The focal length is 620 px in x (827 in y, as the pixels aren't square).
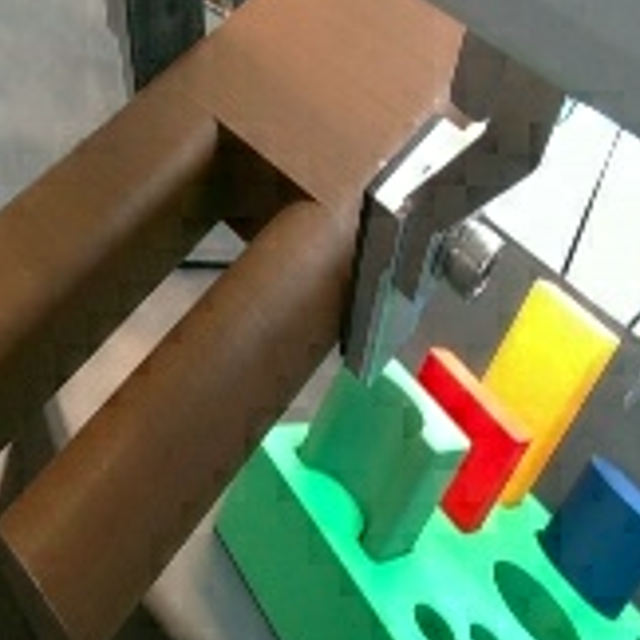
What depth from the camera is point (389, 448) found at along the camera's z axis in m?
0.302

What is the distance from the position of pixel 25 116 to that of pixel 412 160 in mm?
373

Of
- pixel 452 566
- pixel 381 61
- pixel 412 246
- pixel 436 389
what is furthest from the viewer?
pixel 436 389

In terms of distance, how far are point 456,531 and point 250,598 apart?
0.120 meters

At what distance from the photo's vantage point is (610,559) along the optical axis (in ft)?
1.219

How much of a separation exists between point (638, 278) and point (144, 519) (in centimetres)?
150.7

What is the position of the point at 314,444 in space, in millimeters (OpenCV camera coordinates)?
(-3, 47, 308)

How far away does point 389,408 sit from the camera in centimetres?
30.3

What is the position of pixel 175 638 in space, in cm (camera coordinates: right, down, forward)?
(-4.3, 7.1, 17.8)

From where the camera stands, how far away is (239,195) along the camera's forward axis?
14.5 cm

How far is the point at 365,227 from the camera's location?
0.390 ft

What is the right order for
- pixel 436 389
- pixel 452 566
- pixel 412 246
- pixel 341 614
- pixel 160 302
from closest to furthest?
1. pixel 412 246
2. pixel 341 614
3. pixel 452 566
4. pixel 436 389
5. pixel 160 302

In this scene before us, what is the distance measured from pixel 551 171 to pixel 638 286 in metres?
0.321

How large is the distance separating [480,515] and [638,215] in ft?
4.138

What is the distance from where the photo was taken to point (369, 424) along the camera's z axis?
0.306 meters

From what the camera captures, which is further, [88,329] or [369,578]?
[369,578]

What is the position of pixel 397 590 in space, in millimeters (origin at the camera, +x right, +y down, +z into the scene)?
(34, 90, 277)

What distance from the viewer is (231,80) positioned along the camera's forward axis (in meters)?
0.144

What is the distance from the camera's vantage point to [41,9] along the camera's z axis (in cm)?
43.5

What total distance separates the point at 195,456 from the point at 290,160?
5.4 cm

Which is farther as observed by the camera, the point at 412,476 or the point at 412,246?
the point at 412,476

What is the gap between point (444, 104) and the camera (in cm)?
14.7

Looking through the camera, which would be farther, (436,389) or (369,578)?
(436,389)
